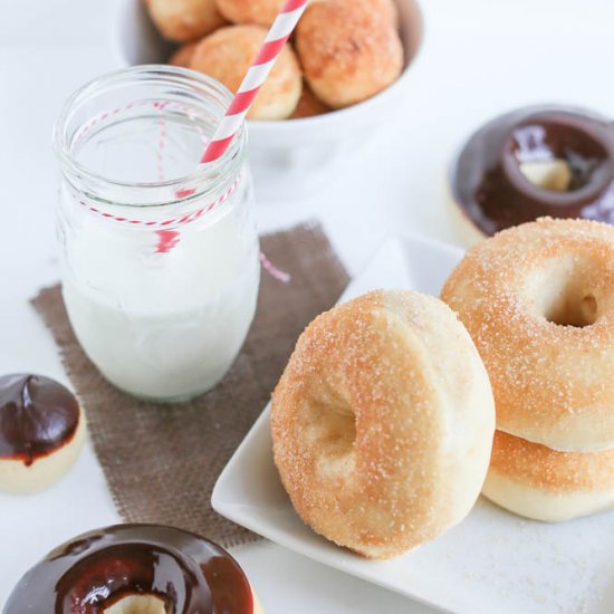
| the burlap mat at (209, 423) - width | 12.8 cm |
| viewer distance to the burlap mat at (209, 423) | 63.4 cm |
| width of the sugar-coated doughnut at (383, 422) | 8.9 cm |
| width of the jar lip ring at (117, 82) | 6.9 cm |
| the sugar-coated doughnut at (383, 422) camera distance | 52.6 cm |
